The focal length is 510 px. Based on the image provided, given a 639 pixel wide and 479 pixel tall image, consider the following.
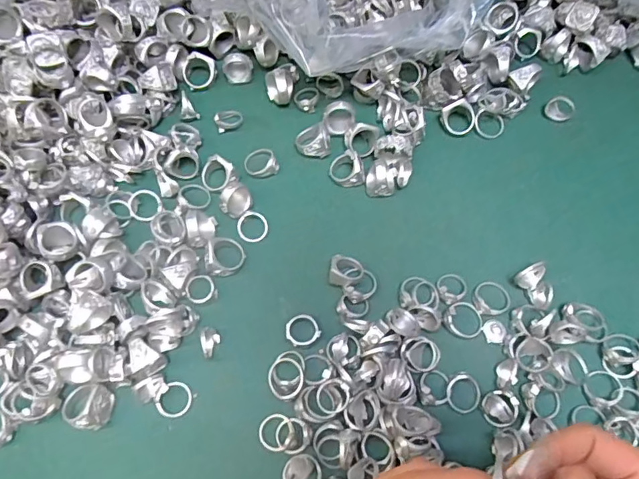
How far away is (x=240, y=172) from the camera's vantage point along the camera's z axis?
392 millimetres

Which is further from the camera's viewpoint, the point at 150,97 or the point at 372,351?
the point at 150,97

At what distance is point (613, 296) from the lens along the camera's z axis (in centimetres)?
35.5

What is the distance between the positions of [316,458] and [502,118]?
0.972 ft

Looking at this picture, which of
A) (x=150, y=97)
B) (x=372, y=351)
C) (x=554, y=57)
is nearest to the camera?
(x=372, y=351)

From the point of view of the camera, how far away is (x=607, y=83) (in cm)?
42.8

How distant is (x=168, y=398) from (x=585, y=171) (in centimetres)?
35.0

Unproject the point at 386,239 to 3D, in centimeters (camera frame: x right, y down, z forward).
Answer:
(4.9, 0.0, 37.0)

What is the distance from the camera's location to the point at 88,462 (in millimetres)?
311

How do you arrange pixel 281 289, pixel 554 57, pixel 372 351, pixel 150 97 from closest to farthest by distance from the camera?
1. pixel 372 351
2. pixel 281 289
3. pixel 150 97
4. pixel 554 57

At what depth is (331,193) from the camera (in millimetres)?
388

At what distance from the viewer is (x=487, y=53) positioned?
0.417 metres

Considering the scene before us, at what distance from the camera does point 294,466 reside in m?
0.306

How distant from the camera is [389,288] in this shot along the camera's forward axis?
0.355 metres

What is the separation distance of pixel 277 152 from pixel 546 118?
22.1cm

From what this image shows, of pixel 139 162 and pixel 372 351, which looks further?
pixel 139 162

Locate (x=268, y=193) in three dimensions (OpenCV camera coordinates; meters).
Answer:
(-0.039, -0.035, 0.385)

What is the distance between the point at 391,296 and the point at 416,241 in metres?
0.046

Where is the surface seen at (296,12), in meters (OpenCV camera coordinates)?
(-0.018, -0.175, 0.390)

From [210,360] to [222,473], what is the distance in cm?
6.9

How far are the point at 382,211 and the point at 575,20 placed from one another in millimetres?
234

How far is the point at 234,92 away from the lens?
0.423 m

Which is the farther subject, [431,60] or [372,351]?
[431,60]
